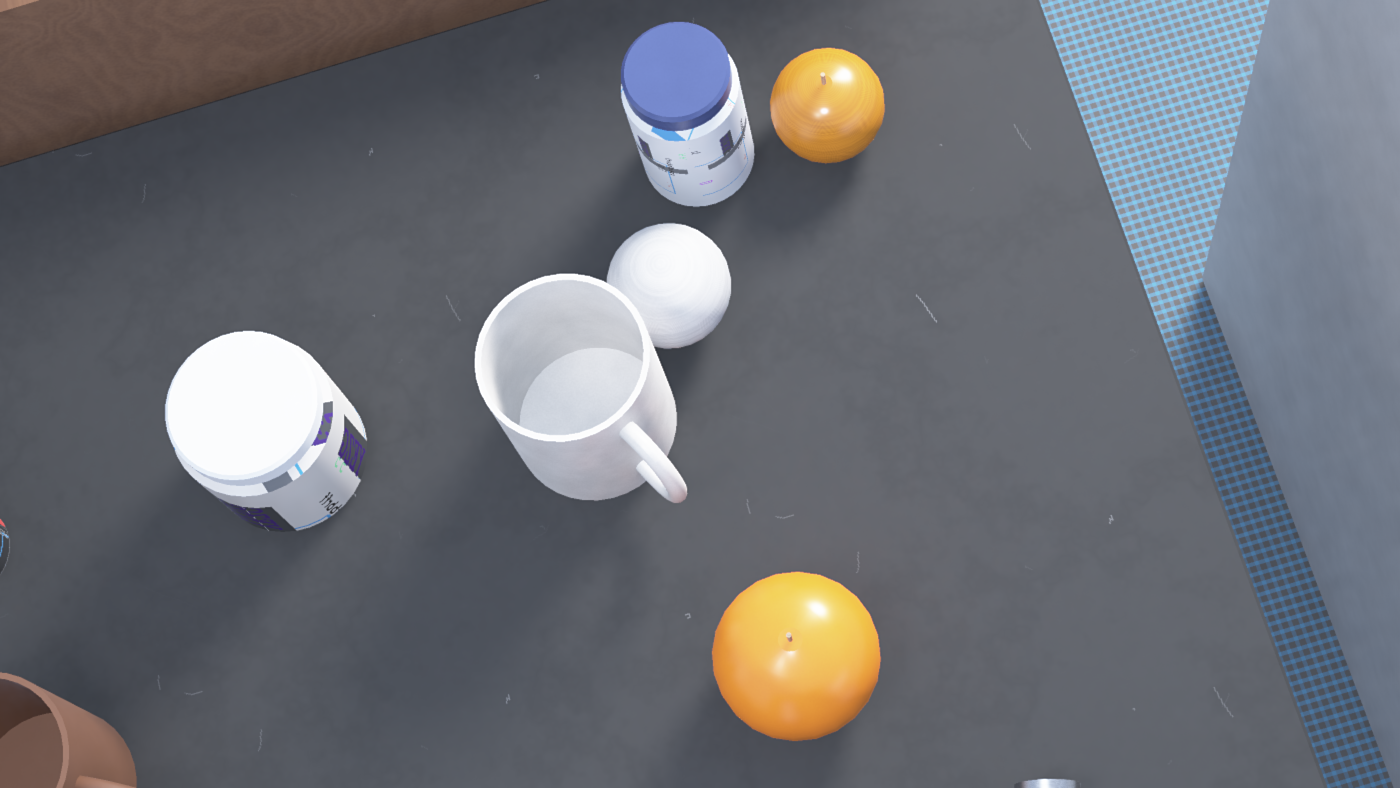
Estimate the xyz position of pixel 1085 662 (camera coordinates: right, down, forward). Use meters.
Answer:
(0.197, 0.137, 1.208)

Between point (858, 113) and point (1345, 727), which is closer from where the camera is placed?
point (858, 113)

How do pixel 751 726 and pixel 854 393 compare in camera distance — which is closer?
pixel 751 726

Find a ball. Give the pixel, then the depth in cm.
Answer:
[673, 282], 122.9 cm

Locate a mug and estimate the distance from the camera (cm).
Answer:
(577, 382), 128.3 cm

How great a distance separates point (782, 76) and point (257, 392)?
0.329 metres

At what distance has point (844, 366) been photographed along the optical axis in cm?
127.2

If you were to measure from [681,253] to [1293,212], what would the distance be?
27.53 inches

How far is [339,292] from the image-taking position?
1.320 m

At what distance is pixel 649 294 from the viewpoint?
123.1 cm

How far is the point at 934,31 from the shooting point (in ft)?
4.358

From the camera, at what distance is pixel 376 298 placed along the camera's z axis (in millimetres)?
1316

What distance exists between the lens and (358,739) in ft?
4.065

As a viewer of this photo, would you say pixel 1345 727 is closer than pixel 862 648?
No

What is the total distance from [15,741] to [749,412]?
42.8 cm

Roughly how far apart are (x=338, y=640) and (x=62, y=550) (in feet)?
0.545

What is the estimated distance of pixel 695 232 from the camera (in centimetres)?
125.1

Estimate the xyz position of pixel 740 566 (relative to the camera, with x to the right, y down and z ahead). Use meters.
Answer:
(0.021, 0.091, 1.244)

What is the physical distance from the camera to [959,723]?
1205mm
